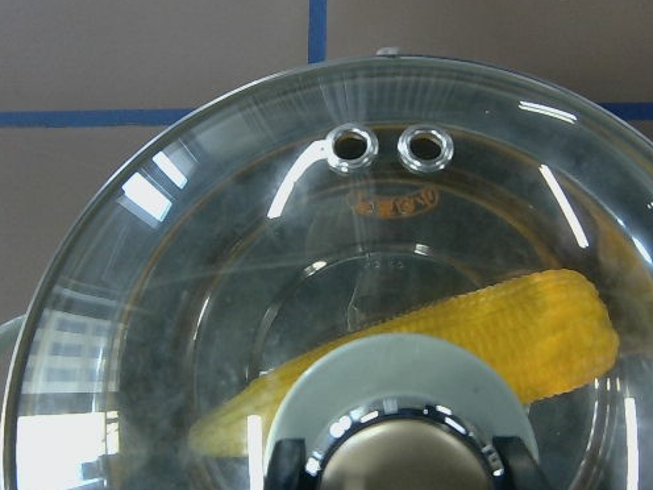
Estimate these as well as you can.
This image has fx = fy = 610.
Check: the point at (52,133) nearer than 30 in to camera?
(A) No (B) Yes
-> (B) Yes
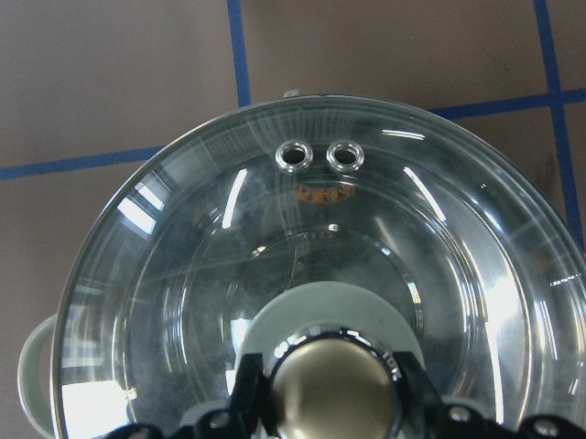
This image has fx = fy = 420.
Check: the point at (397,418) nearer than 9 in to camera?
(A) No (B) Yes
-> (B) Yes
